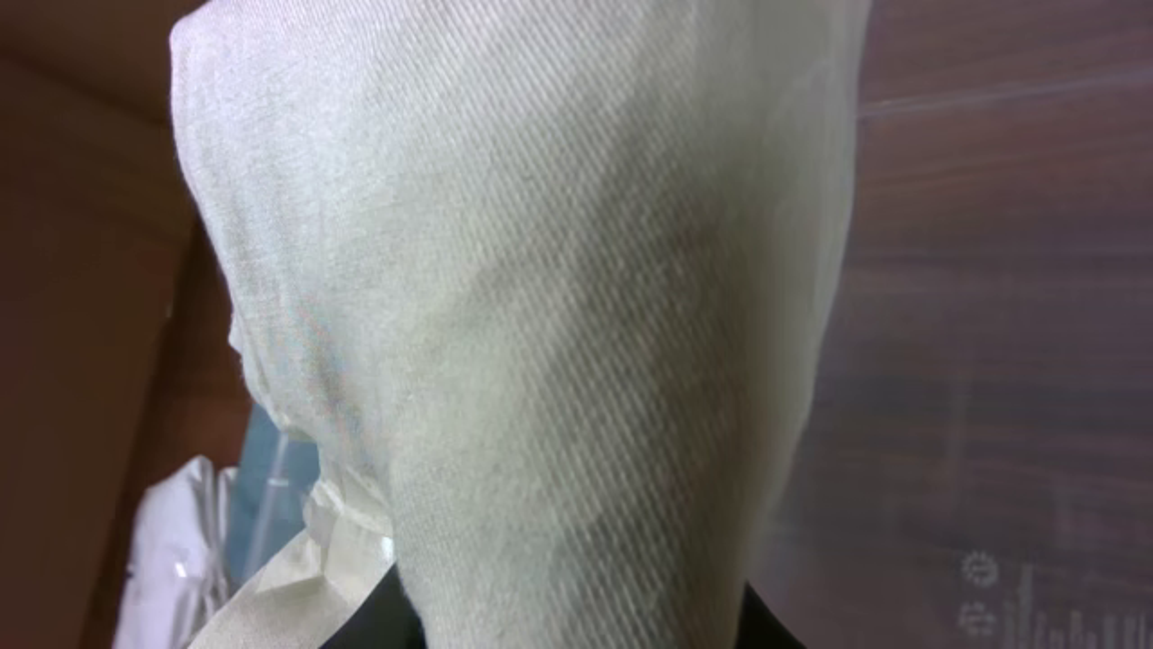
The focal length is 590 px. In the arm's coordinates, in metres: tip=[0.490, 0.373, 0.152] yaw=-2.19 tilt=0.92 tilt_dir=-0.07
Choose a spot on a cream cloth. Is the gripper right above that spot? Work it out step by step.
Cream cloth: at (523, 186)
Spot straight below the gripper: (812, 525)
Gap right in the image ≈ 0.021 m (measured parallel to the ground, though from here the point appears left of the landing spot)
Gap up in the image ≈ 0.038 m
Image right, in the arm's axes = (cos(yaw), sin(yaw)) = (cos(-2.19), sin(-2.19)) = (-0.580, -0.814)
Image up, in the arm's axes = (-sin(yaw), cos(yaw)) = (0.814, -0.580)
Move = gap right · image right + gap up · image up = 0.021 · (-0.580, -0.814) + 0.038 · (0.814, -0.580) = (0.019, -0.039) m
Goal = tip + move = (0.490, 0.373) + (0.019, -0.039) = (0.509, 0.334) m
Distance to move = √(0.019² + (-0.039)²) = 0.043 m
Lined up (within 0.02 m)? 0.043 ≥ 0.02, so no
